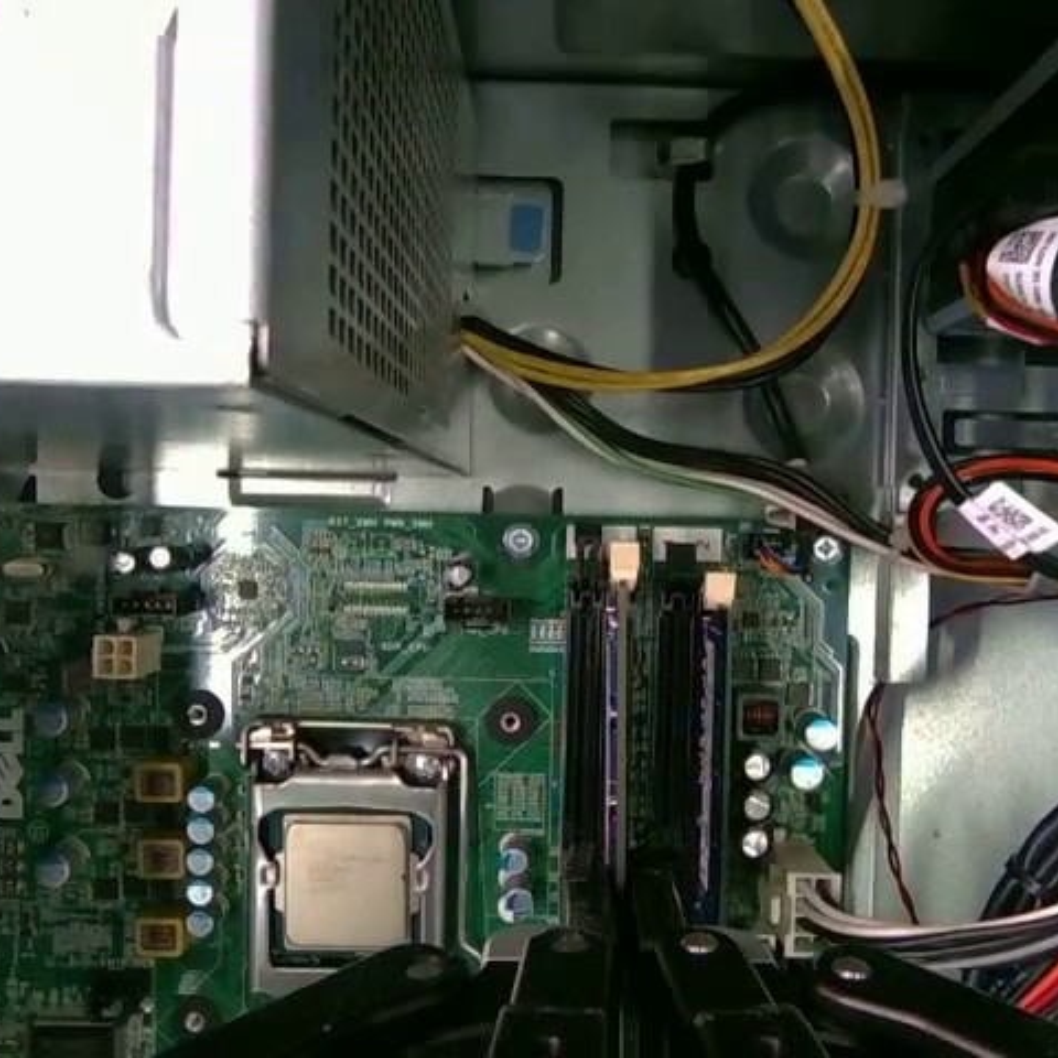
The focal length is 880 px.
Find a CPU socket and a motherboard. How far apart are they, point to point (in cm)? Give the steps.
CPU socket: at (358, 816), depth: about 20.4 cm
Motherboard: at (197, 759), depth: about 20.8 cm
Difference in the image plane: about 4.1 cm
Depth difference = 20.8 - 20.4 = 0.4 cm
Distance = sqrt(difference in the image plane^2 + depth difference^2) = sqrt(4.1^2 + 0.4^2) = 4.1 cm
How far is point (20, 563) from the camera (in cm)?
20.7
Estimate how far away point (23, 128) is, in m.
0.066
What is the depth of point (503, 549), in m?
0.208
